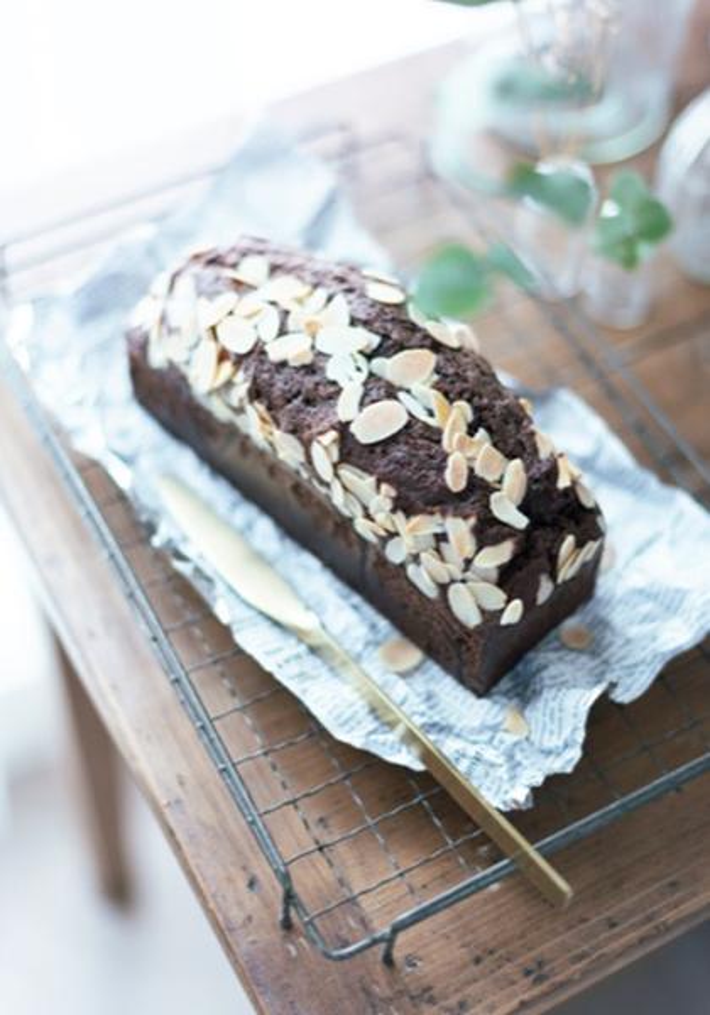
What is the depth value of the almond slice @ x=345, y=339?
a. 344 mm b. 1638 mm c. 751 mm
c.
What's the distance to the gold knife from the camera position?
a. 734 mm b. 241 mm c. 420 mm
a.
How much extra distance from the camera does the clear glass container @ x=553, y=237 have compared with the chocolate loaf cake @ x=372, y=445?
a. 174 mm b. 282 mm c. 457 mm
a.
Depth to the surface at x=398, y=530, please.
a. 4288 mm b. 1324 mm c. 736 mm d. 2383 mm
c.
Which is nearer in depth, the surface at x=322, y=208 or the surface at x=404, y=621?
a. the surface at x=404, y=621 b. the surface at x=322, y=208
a.
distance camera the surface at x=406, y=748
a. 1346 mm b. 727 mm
b.
